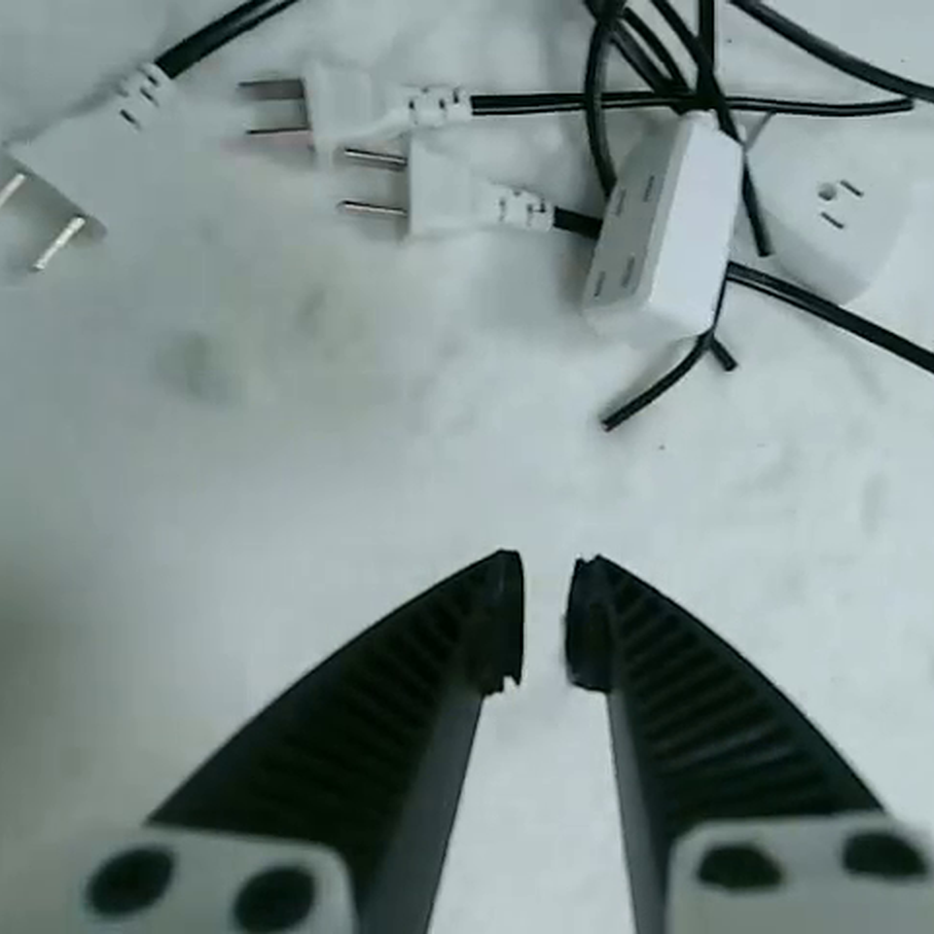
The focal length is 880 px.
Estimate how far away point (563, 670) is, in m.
0.212
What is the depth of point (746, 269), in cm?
23.9
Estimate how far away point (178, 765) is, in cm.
18.6
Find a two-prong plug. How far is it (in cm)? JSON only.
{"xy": [452, 199], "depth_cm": 22.1}
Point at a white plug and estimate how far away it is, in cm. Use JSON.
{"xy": [664, 244], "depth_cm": 19.5}
